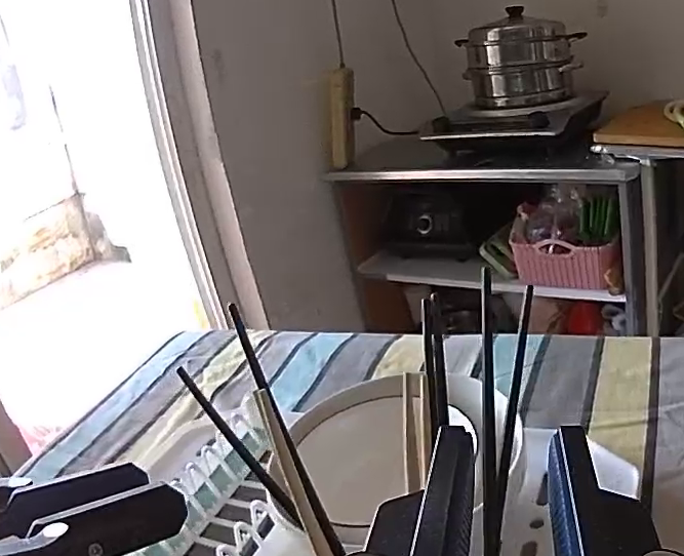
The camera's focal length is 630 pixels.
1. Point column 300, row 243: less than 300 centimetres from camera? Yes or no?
yes
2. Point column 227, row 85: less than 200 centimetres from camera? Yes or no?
yes
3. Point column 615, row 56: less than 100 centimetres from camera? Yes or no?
no
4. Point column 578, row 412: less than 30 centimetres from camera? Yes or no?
no
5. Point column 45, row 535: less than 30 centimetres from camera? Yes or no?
yes
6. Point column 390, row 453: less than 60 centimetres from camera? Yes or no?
yes
